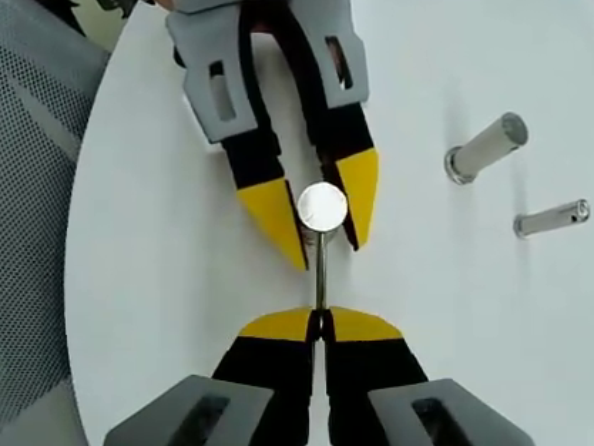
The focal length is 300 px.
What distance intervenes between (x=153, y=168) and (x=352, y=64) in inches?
5.68

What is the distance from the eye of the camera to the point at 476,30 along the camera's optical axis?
20.1 cm

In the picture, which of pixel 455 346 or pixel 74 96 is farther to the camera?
pixel 74 96

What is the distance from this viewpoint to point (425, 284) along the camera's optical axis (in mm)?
174

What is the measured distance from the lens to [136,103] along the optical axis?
19.3 cm

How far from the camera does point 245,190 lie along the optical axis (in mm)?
132

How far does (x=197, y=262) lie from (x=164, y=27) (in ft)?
0.657

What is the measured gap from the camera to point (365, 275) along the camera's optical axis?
0.176m

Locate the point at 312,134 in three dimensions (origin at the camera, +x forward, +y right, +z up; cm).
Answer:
(14.3, 0.8, 4.3)

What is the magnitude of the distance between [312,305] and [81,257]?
0.165 metres

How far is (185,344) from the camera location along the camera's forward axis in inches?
6.72

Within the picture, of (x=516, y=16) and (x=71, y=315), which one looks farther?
(x=516, y=16)

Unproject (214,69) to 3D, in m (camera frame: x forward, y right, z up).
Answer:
(0.110, -0.035, 0.062)

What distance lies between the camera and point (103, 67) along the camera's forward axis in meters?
0.204

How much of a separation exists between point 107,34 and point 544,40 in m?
1.331

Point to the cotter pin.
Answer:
[321, 274]

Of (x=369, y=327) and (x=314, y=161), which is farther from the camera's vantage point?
(x=314, y=161)

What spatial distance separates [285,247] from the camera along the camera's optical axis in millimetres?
142
